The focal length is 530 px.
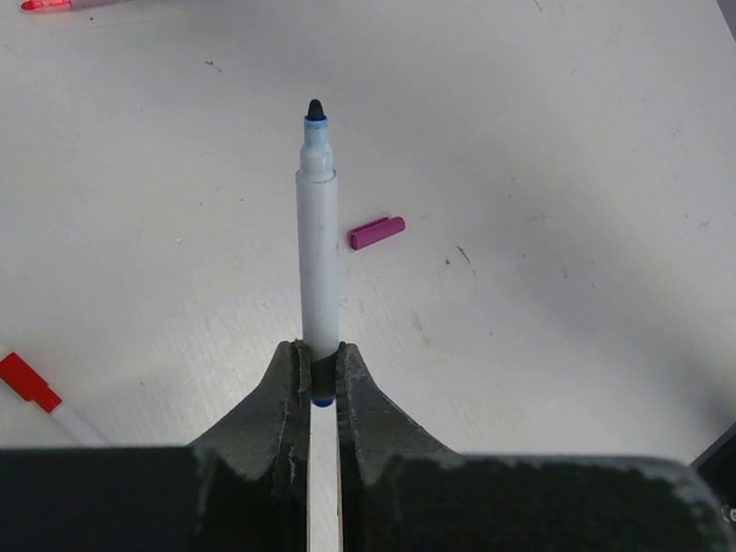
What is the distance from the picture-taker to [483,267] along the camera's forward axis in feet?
1.294

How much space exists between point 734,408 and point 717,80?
0.349m

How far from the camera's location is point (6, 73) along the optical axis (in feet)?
0.906

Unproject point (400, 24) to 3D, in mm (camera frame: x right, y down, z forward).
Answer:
(24, -193, 410)

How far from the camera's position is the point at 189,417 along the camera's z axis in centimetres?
28.1

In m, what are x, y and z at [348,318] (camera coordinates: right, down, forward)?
(-0.013, 0.027, 0.337)

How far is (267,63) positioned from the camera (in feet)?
1.149

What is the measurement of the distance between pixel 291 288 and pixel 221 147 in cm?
9.8

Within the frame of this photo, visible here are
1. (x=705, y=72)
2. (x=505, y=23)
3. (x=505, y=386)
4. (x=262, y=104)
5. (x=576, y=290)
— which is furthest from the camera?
(x=705, y=72)

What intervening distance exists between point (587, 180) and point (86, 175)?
391 millimetres

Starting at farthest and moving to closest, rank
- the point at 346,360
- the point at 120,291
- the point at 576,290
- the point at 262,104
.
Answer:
the point at 576,290 > the point at 262,104 > the point at 120,291 > the point at 346,360

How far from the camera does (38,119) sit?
278 mm

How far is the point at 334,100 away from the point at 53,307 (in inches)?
8.78

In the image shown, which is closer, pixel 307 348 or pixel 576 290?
pixel 307 348

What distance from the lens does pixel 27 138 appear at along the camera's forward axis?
27.4cm

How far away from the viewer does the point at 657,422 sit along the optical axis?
1.446ft

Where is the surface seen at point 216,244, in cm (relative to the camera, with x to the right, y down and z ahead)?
(-9.1, -1.9, 30.8)

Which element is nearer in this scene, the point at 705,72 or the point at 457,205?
the point at 457,205

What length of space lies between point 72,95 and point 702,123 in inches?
22.96

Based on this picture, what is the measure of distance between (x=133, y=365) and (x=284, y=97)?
197 mm

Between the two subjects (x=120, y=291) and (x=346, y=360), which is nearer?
(x=346, y=360)

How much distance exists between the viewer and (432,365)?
0.356 m

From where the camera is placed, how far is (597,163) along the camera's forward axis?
476 mm
